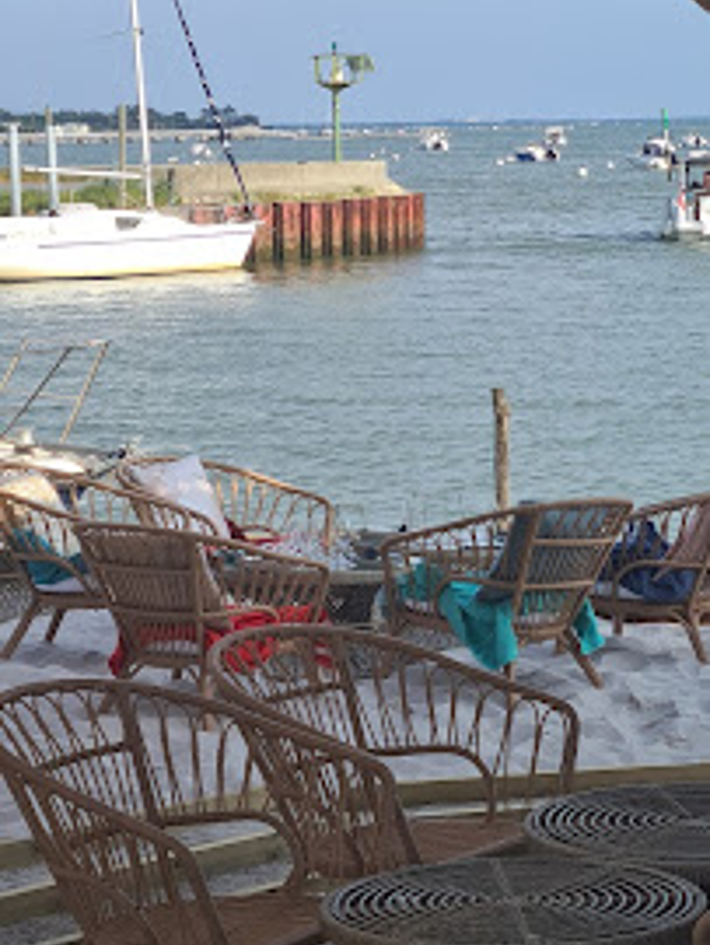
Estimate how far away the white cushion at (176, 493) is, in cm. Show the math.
Endpoints: (124, 465), (228, 525)
True size ≈ 42.7 cm
Apparent size = √((228 - 124)² + (525 - 465)²) = 120 px
Focal length ≈ 2300 px
Distance = focal length × true size / apparent size = 2300 × 42.7 / 120 = 818.4 cm
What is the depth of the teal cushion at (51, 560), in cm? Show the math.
Endpoints: (21, 563), (85, 563)
True size ≈ 22.1 cm
Apparent size = 85 - 21 = 64 px
Distance = focal length × true size / apparent size = 2300 × 22.1 / 64 = 794.2 cm
